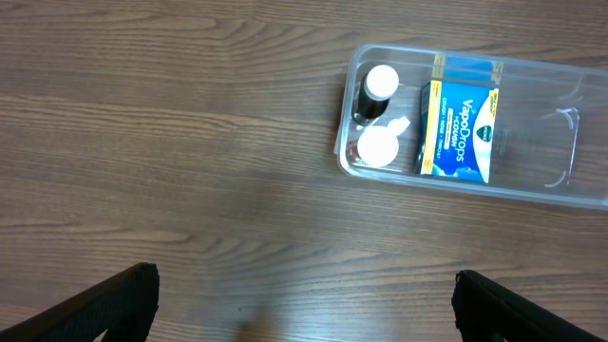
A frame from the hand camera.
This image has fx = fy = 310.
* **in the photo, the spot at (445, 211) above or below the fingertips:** Above
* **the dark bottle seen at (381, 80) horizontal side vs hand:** Right
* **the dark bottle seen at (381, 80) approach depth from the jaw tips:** 222 millimetres
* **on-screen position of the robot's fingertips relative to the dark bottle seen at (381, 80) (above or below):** Below
